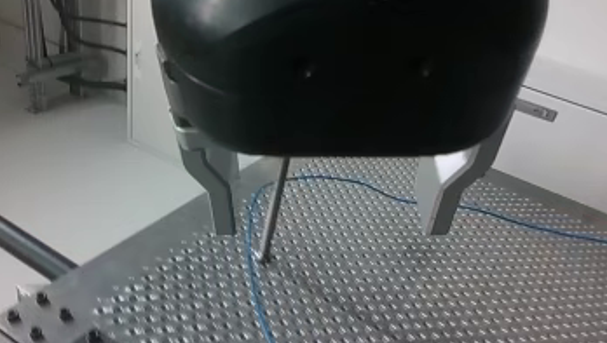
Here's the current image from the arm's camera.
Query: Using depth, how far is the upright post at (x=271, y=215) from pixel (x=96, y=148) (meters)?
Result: About 1.61 m
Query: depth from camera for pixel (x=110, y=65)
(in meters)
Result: About 2.24 m
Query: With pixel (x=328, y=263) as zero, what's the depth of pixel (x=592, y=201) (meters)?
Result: About 0.67 m
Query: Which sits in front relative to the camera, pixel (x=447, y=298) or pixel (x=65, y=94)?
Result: Pixel (x=447, y=298)
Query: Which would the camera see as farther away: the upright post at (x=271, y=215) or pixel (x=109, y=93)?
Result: Pixel (x=109, y=93)
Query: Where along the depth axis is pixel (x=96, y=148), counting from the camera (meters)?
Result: About 1.99 m
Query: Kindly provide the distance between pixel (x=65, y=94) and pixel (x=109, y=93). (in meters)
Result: About 0.18 m
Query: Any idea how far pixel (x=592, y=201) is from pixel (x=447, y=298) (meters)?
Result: About 0.86 m
